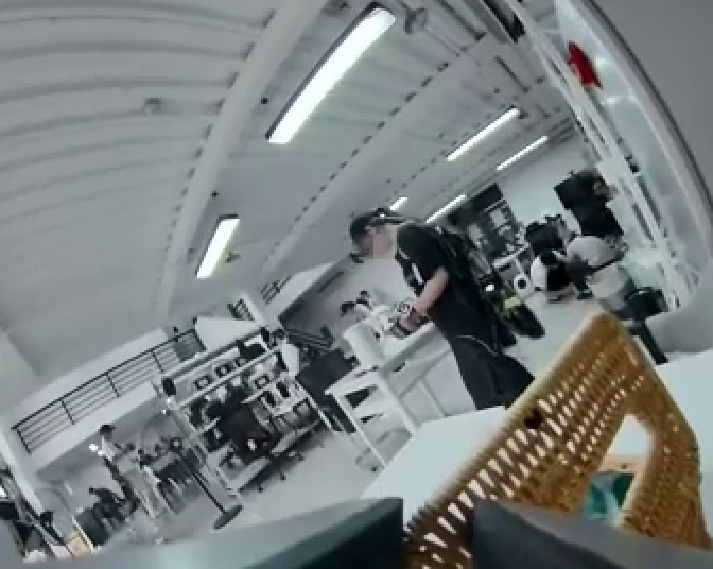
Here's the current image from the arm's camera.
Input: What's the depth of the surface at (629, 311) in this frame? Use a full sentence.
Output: The distance from the camera to the surface at (629, 311) comes out to 1.73 metres.
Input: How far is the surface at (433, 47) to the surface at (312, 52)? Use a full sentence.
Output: Taking depth into account, the surface at (433, 47) and the surface at (312, 52) are 1.22 metres apart.
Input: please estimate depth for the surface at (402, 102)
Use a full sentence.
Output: From the lens, the surface at (402, 102) is about 3.44 metres away.
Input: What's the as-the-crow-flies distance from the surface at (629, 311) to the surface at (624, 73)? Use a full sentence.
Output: The distance from the surface at (629, 311) to the surface at (624, 73) is 1.91 metres.
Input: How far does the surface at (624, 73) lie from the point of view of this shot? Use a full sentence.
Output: The distance from the camera to the surface at (624, 73) is 0.52 metres.
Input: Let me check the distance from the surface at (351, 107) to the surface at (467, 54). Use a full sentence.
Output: The straight-line distance between the surface at (351, 107) and the surface at (467, 54) is 1.30 metres.
